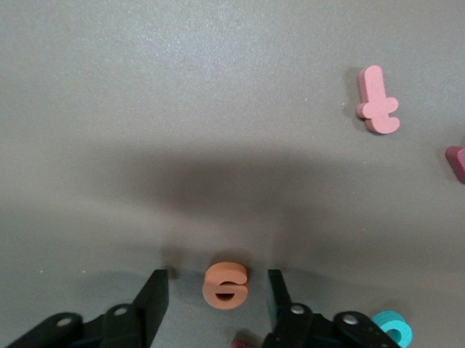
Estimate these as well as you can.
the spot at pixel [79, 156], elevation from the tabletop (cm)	0.0
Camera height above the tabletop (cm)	14.0
